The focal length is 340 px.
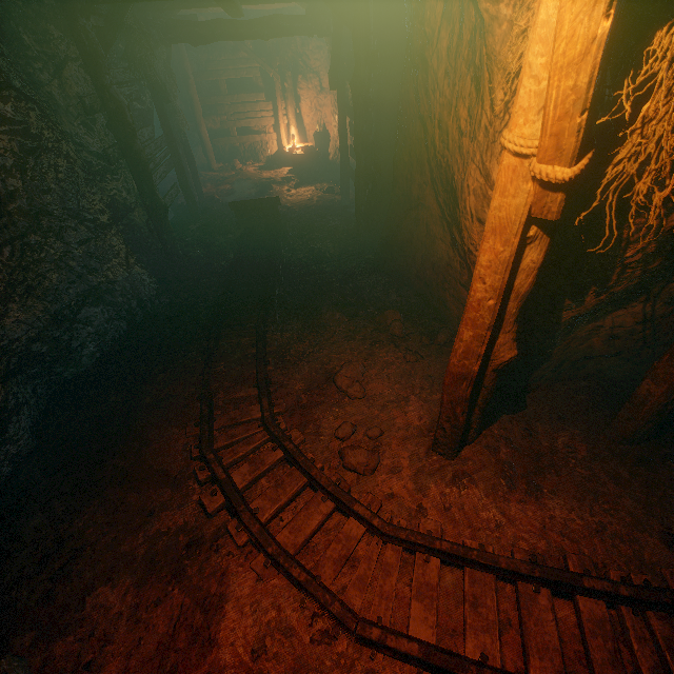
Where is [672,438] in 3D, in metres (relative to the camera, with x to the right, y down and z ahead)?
(3.53, 1.07, 3.55)

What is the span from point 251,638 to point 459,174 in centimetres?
452

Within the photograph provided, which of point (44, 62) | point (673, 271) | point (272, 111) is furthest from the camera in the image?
point (272, 111)

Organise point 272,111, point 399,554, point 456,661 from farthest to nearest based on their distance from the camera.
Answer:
point 272,111, point 399,554, point 456,661

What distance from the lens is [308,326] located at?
5.52m

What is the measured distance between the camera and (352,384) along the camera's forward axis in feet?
14.0

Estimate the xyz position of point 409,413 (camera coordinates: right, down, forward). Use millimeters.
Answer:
(874, 925, 4082)

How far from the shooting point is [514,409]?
4.09m

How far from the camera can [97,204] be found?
5.25 meters

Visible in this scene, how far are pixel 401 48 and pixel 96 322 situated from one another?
643 cm

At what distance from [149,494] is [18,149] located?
14.2 ft

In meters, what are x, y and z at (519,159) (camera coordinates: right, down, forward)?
(0.95, -0.92, 1.75)

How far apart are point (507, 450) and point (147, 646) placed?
3.61 meters

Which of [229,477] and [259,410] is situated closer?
[229,477]

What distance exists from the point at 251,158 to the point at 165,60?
569 centimetres

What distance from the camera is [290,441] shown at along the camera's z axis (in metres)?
3.67

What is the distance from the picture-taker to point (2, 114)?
3.79 meters

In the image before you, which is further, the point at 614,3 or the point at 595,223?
the point at 595,223

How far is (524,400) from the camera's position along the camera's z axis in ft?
13.8

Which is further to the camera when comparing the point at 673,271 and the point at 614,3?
the point at 673,271

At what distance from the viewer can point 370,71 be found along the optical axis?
564 centimetres

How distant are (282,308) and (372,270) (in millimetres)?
1861

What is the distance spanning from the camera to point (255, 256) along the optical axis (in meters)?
7.35
